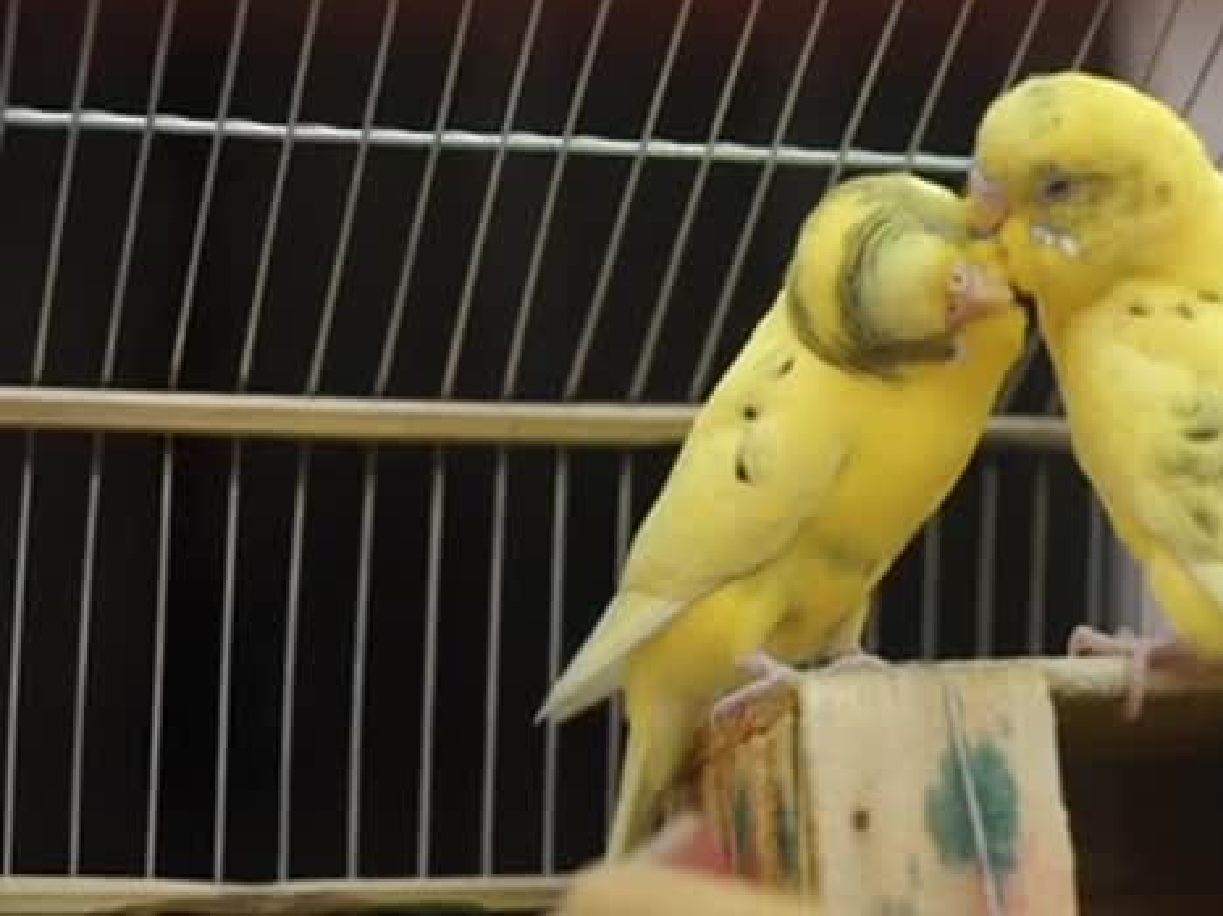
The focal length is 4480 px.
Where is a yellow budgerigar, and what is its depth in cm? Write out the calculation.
Position in the image: (804, 473)
Opposite edges: (610, 851), (961, 206)
Size in the image = sqrt((961 - 610)^2 + (851 - 206)^2) = 734 px
True size ≈ 14.5 cm
Depth = focal length * true size / size in the image = 4480 * 14.5 / 734 = 88.5 cm
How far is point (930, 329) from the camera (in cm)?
87.4
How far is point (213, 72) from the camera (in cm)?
99.1
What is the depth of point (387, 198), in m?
1.038
